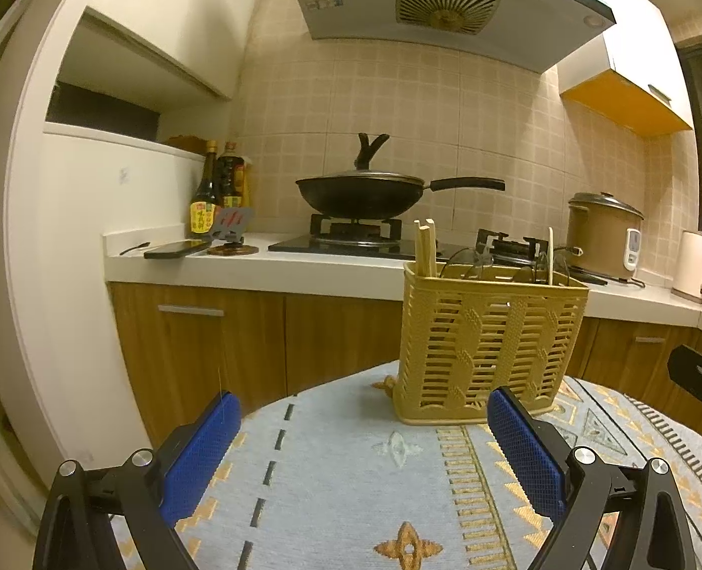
Q1. how about the patterned cloth located at (345, 502), is it farther than 30 centimetres from the camera
A1. No.

Q2. how about point (410, 102), is it farther than 120 centimetres from the camera
A2. No.

Q3. how about point (221, 217), is it farther than 20 centimetres from the camera
A3. Yes.

Q4. how about point (322, 495), is it farther than 8.1 centimetres from the camera
A4. Yes.

Q5. how about point (399, 285), is it farther than 20 centimetres from the camera
A5. Yes.

Q6. how about point (599, 282), is it farther than 100 centimetres from the camera
A6. No.

